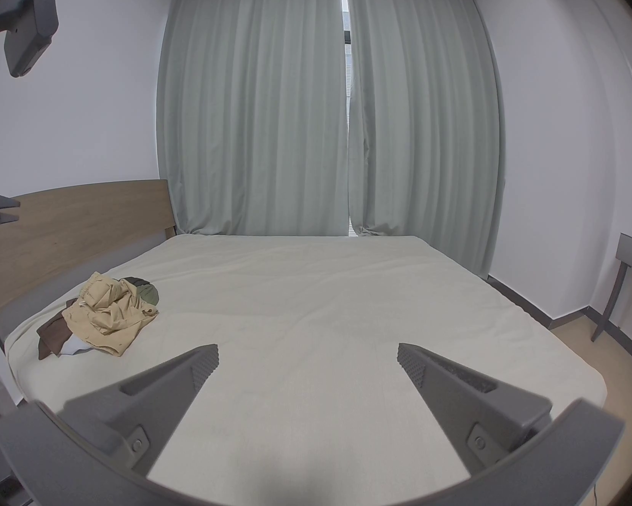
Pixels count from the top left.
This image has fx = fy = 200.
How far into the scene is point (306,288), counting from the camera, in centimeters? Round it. Roughly 72 centimeters
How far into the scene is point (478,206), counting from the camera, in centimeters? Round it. Roughly 130 centimeters
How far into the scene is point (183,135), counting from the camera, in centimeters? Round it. Roughly 118 centimeters
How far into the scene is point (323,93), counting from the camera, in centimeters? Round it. Roughly 113 centimeters
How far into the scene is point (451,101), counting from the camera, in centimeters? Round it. Roughly 106 centimeters
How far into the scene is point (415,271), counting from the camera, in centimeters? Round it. Roughly 86 centimeters
